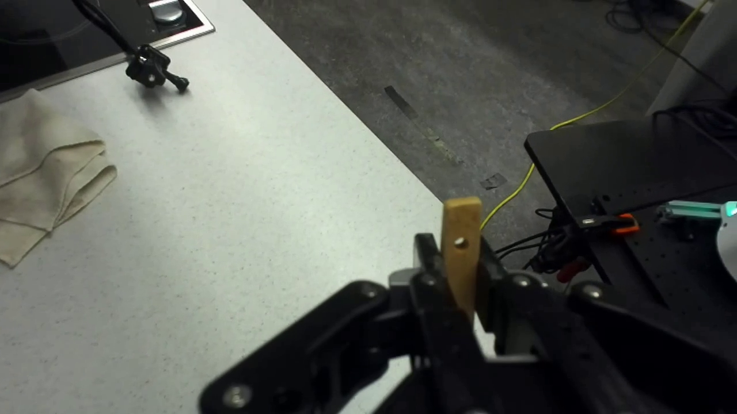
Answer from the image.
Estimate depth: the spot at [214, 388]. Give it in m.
approximately 0.086m
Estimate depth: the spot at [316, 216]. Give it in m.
approximately 0.442m
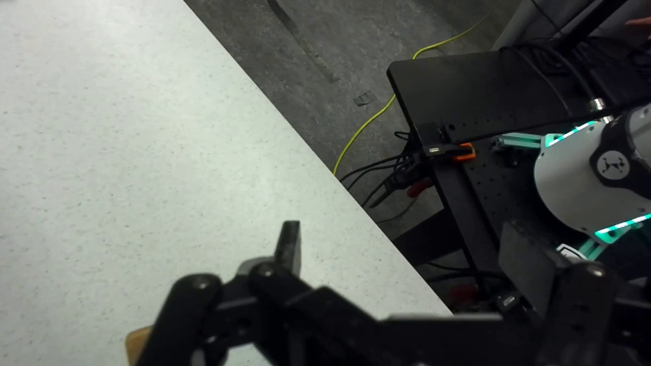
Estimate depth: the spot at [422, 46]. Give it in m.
approximately 1.807m
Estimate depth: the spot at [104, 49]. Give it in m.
approximately 0.397m
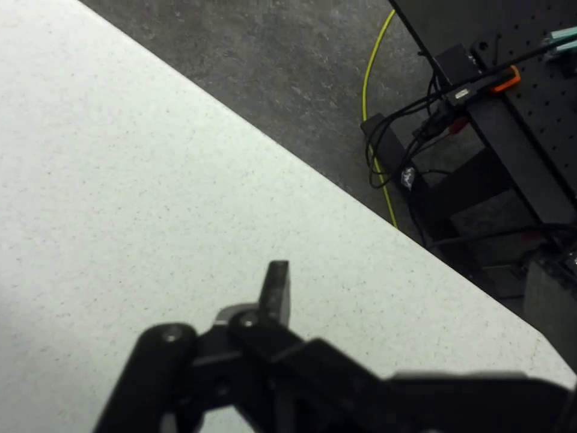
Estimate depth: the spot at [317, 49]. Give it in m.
approximately 1.359m
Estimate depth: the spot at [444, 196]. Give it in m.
approximately 0.962m
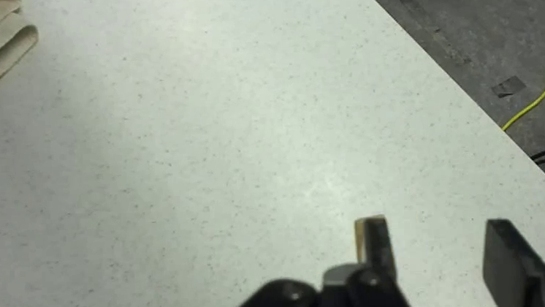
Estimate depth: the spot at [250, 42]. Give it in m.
approximately 0.467m
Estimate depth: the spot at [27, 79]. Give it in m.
approximately 0.449m
